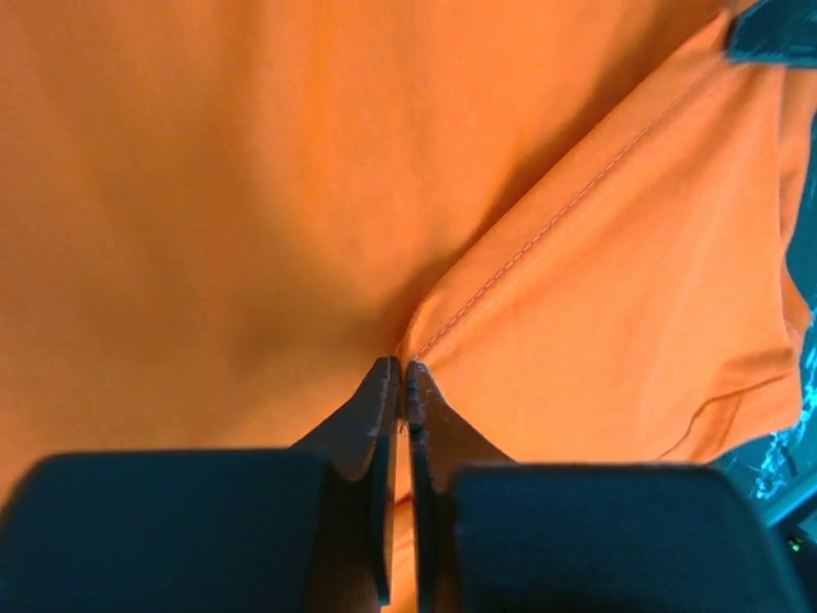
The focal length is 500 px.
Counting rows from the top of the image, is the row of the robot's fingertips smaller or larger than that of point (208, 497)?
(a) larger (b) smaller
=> (b) smaller
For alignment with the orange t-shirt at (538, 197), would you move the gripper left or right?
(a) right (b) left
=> (a) right
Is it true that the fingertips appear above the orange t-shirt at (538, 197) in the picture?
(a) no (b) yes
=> (a) no
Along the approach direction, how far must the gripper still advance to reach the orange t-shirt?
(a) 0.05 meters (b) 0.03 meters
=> (a) 0.05 meters
